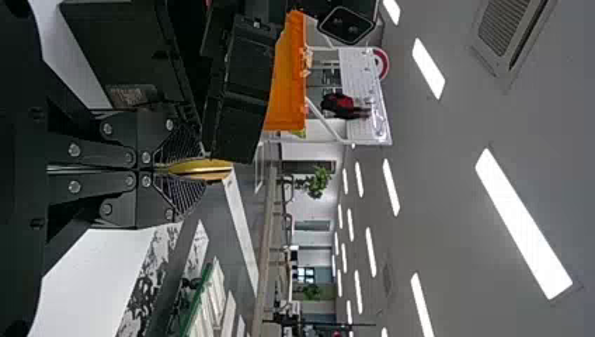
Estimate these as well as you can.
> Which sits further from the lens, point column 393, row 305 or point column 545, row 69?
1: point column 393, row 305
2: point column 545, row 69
1: point column 393, row 305
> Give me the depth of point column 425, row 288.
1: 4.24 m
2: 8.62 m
1: 4.24 m
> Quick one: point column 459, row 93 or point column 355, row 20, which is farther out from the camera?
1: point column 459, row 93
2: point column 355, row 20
1: point column 459, row 93
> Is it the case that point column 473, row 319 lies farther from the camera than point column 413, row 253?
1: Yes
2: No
2: No
